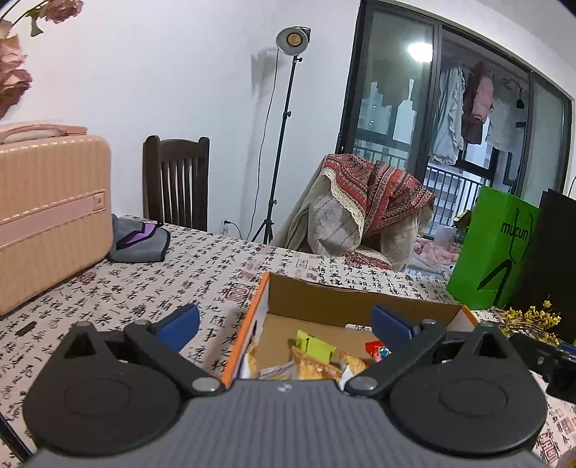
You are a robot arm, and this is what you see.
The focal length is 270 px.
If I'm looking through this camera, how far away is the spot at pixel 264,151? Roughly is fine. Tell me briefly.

Around 1643 mm.

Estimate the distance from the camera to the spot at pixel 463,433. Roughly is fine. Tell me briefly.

The spot at pixel 463,433 sits about 35 mm away.

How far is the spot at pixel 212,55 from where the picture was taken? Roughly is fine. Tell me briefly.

924 mm.

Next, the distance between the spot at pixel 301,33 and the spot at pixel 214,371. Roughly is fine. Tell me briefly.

Around 1641 mm, point to point.

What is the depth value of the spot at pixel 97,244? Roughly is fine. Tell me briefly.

Its depth is about 394 mm.

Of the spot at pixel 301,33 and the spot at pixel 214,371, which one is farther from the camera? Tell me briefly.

The spot at pixel 301,33 sits farther back.

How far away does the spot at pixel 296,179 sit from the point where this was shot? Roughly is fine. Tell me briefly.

The spot at pixel 296,179 sits about 1715 mm away.

